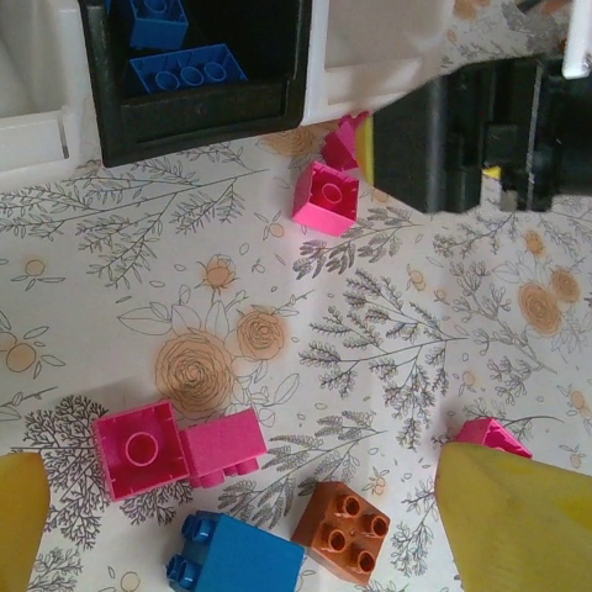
### From the camera's view, is the blue brick located at (156, 24) positioned to the right of the gripper?
No

### Out of the brown brick located at (342, 529) and the pink brick located at (223, 447), which is farther from where the gripper's fingertips are?
The brown brick

### With the blue brick located at (156, 24) as the destination, does the longer blue lego located at (230, 555) travel closer to the camera or farther from the camera?
Farther

